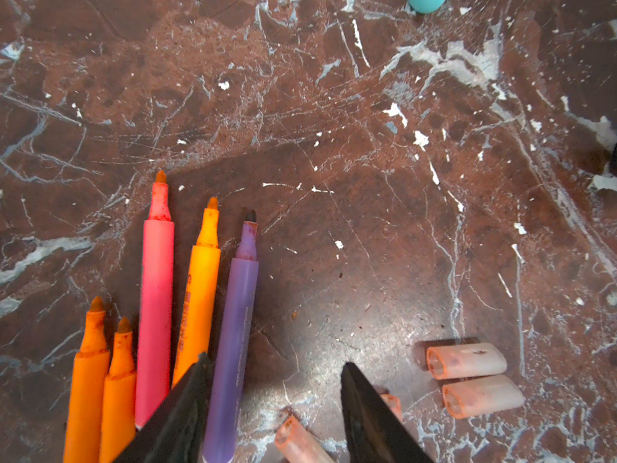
1. Measured directly from the gripper's fingertips, is the pink pen seen at (155,325) more than 50 mm away? Reply YES or NO.
YES.
2. What's the horizontal direction, as seen in this image, that the purple pen seen at (221,433) should be moved to line up with the gripper?
Right.
3. To avoid the purple pen seen at (221,433), does the gripper need to move down or up in the image?
Up.
